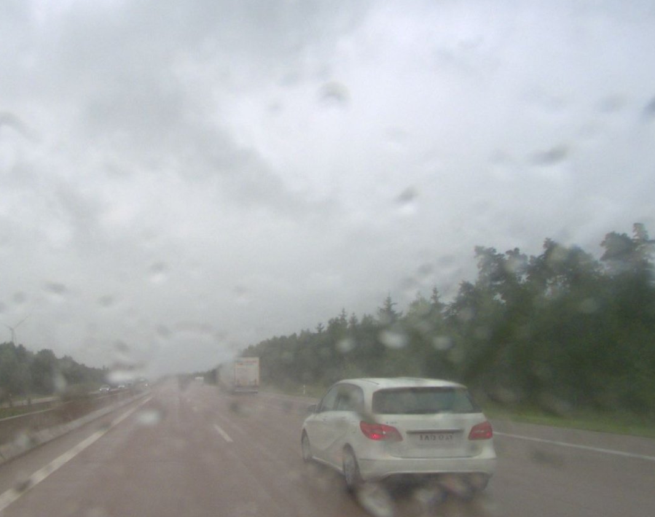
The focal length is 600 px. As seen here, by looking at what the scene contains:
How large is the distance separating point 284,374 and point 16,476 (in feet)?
171

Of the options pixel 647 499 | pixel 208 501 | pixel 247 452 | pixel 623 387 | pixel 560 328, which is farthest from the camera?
pixel 560 328

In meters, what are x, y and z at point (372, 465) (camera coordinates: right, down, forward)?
(0.49, 2.39, 7.11)

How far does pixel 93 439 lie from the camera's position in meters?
13.8

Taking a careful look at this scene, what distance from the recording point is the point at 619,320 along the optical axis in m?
41.8

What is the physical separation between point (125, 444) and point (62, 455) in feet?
7.33

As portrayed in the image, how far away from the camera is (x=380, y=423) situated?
6.60 m

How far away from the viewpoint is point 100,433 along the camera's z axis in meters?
15.6

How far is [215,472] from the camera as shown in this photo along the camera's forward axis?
915cm

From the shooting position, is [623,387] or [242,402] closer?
[623,387]

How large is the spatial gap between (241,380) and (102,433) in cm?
4341

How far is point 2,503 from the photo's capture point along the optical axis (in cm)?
627

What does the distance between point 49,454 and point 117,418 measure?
11.7 metres

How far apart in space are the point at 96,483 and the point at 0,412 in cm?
466

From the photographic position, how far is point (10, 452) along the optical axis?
9.85 metres

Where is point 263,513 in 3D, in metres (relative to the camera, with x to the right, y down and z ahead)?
(-0.69, 2.77, 6.35)

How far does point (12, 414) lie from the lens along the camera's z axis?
40.8ft

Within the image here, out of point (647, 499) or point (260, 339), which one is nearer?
point (647, 499)

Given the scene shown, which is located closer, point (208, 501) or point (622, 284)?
point (208, 501)

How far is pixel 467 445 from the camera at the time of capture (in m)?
6.36

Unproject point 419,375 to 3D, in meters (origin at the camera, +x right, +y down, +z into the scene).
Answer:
(1.10, 1.52, 8.20)

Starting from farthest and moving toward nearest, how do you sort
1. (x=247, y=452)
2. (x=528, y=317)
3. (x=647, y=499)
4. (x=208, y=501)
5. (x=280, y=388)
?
(x=280, y=388) → (x=528, y=317) → (x=247, y=452) → (x=647, y=499) → (x=208, y=501)

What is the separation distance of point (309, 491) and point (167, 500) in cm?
189
